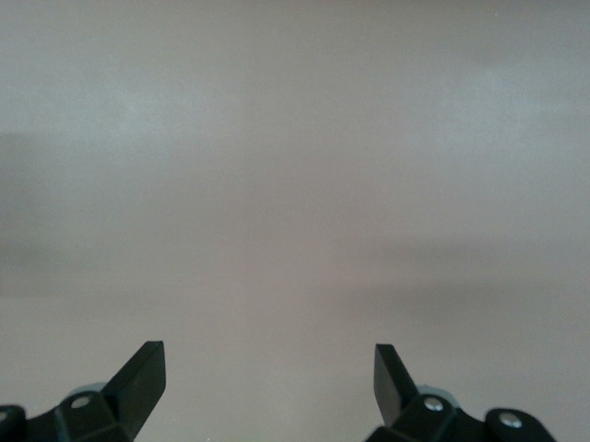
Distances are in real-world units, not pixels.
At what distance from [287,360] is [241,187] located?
0.929 ft

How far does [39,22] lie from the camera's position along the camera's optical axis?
0.499 metres

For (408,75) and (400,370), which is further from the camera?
(408,75)

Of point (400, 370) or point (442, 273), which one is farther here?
point (442, 273)

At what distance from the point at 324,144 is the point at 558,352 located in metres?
0.503

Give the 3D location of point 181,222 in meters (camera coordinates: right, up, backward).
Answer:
(-0.175, 0.000, -0.537)

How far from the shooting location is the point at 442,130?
1.730 feet

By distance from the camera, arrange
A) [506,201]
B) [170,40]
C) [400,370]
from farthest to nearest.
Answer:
1. [506,201]
2. [170,40]
3. [400,370]

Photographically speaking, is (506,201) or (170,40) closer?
(170,40)

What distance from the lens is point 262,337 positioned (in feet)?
1.846

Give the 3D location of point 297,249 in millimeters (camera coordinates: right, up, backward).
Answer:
(0, -41, -545)

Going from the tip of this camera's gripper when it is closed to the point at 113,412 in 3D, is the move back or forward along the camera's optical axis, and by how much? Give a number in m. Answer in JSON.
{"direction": "back", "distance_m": 0.052}

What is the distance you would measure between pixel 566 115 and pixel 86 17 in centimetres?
71.2

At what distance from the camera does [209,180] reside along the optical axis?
53.0cm

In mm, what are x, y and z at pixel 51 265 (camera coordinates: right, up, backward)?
(-378, -66, -542)

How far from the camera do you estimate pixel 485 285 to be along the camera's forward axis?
556 mm

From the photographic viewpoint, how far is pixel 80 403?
105mm

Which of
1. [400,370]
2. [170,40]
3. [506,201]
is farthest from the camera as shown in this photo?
[506,201]

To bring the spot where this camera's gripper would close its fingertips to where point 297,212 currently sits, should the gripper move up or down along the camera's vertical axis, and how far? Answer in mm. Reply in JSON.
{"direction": "up", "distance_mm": 75}

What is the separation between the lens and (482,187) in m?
0.538

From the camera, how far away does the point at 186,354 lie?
0.563 metres

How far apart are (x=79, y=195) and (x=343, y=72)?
431 mm

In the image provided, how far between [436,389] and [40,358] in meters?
0.634

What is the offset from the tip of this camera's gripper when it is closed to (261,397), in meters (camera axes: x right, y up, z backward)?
(-0.048, -0.224, -0.411)

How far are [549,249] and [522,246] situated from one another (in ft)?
0.145

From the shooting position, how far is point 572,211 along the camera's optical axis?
543mm

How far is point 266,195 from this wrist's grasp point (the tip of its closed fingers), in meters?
0.386
